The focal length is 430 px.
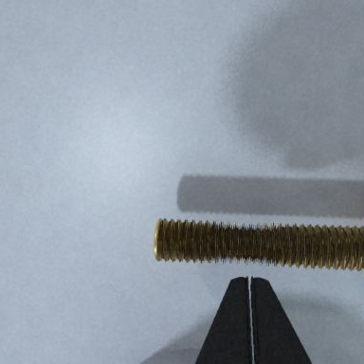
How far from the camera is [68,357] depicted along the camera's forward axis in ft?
0.741

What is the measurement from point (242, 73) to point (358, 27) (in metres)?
0.038

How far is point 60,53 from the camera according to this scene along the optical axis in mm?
149

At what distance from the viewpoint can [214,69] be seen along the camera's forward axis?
5.63 inches

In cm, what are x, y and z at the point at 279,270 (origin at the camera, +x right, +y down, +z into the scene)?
(4.1, 3.8, 18.0)

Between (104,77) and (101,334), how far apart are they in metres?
0.129

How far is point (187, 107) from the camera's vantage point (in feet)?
0.495

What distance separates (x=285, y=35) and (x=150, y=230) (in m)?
0.093

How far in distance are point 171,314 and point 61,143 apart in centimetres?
9.4

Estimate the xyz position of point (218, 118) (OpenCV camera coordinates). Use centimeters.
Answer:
(1.3, -2.2, 15.1)

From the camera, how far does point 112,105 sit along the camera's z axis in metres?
0.155

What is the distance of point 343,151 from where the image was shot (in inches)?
5.90

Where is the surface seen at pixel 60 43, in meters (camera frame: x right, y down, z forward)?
(-0.041, -0.047, 0.147)

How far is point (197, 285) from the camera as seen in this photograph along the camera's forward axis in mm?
190

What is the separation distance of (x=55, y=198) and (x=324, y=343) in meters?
0.138

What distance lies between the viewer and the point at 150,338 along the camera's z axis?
0.211m

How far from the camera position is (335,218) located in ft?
0.536
